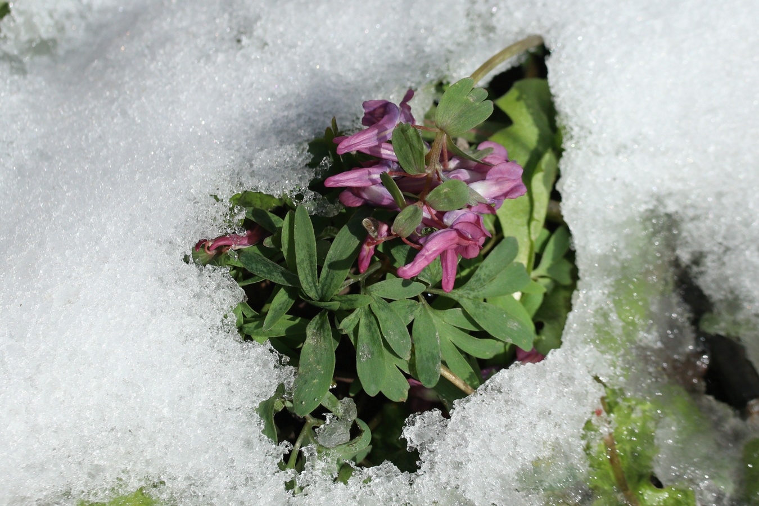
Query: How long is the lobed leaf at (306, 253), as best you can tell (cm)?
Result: 2.4
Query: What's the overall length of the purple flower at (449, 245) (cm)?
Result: 2.4
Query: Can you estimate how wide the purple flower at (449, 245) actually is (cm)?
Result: 1.0
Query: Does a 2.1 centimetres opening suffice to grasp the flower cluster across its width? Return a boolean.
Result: false
